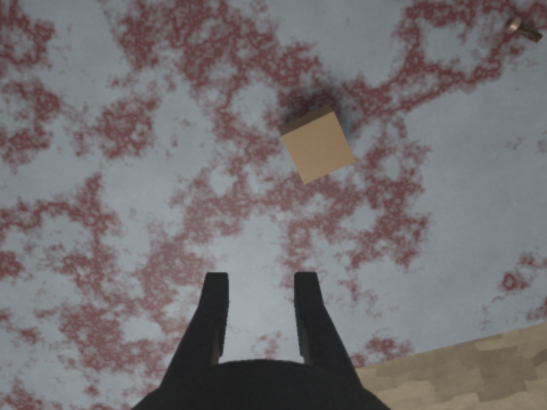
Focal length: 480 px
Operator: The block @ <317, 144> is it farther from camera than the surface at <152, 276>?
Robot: no
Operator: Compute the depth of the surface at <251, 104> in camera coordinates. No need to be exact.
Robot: 40 cm
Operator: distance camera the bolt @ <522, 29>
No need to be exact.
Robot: 38 cm
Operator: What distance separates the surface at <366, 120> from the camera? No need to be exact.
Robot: 41 cm
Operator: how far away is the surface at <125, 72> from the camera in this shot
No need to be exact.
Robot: 39 cm
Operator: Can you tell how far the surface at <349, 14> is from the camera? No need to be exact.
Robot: 38 cm
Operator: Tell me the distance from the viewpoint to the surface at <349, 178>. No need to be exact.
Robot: 43 cm
